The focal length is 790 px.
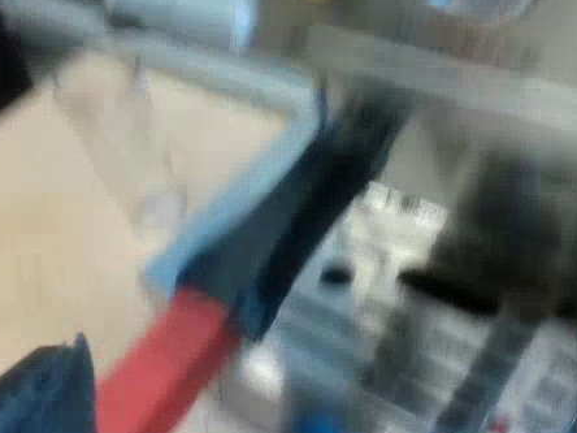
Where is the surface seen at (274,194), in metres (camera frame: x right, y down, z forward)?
(-0.005, -0.008, 0.301)

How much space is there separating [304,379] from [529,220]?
14.0cm

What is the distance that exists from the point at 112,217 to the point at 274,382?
23.7 cm

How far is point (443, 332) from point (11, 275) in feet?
1.037

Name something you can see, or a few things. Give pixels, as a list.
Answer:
- glass (130, 148)

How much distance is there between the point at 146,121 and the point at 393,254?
0.204 meters

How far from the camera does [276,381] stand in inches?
15.86

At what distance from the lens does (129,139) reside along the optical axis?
53.2 centimetres

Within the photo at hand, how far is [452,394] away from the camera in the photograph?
37.4 cm

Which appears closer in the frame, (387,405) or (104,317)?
(387,405)

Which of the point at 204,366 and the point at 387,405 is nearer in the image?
the point at 204,366

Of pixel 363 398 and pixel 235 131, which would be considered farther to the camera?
pixel 235 131

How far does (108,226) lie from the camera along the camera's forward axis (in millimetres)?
582

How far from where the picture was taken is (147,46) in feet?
2.421

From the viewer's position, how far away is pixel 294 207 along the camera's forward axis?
0.293m

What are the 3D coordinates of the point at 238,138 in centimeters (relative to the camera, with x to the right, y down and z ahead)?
(-4.0, -6.2, 63.7)

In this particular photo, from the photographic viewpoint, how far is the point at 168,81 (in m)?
0.715

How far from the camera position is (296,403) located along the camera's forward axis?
0.397 m
